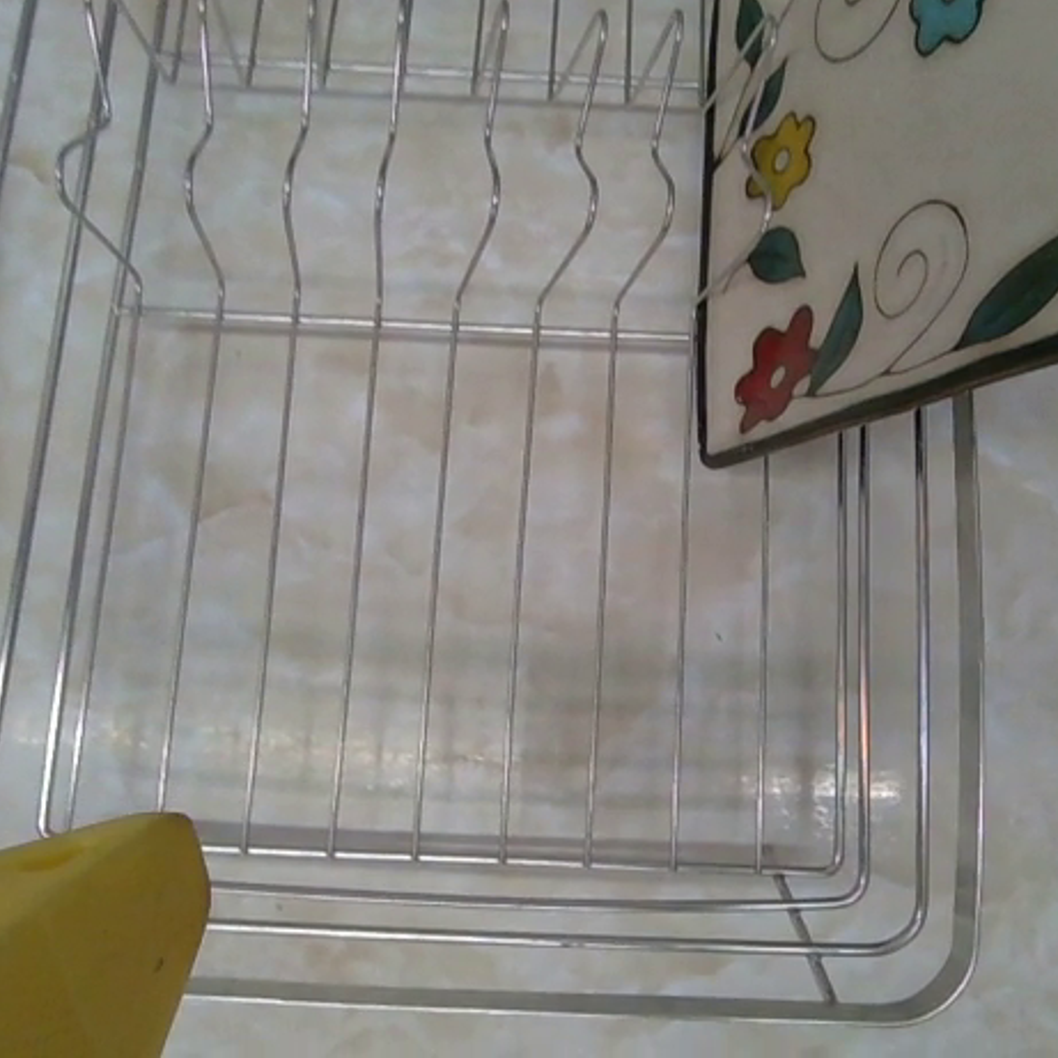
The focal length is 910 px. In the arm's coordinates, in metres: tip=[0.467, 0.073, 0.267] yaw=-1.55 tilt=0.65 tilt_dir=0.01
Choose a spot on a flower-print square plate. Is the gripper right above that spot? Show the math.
Flower-print square plate: at (992, 168)
Spot straight below the gripper: (637, 743)
Offset right in the image ~ 0.091 m
Offset up in the image ~ 0.149 m
Image right, in the arm's axes = (cos(yaw), sin(yaw)) = (cos(-1.55), sin(-1.55)) = (0.021, -1.000)
Image up, in the arm's axes = (-sin(yaw), cos(yaw)) = (1.000, 0.021)
Move = offset right * image right + offset up * image up = 0.091 * (0.021, -1.000) + 0.149 * (1.000, 0.021) = (0.151, -0.088) m
Goal = tip + move = (0.467, 0.073) + (0.151, -0.088) = (0.618, -0.015) m
Distance to move = sqrt(0.151**2 + (-0.088)**2) = 0.175 m
Lined up (within 0.02 m)? 0.175 >= 0.02, so no
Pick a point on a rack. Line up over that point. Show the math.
Rack: at (579, 719)
Spot straight below the gripper: (637, 743)
Offset right in the image ~ -0.022 m
Offset up in the image ~ 0.008 m
Image right, in the arm's axes = (cos(yaw), sin(yaw)) = (cos(-1.55), sin(-1.55)) = (0.021, -1.000)
Image up, in the arm's axes = (-sin(yaw), cos(yaw)) = (1.000, 0.021)
Move = offset right * image right + offset up * image up = -0.022 * (0.021, -1.000) + 0.008 * (1.000, 0.021) = (0.008, 0.022) m
Goal = tip + move = (0.467, 0.073) + (0.008, 0.022) = (0.475, 0.095) m
Distance to move = sqrt(0.008**2 + 0.022**2) = 0.023 m
Lined up already (within 0.02 m)? 0.023 >= 0.02, so no
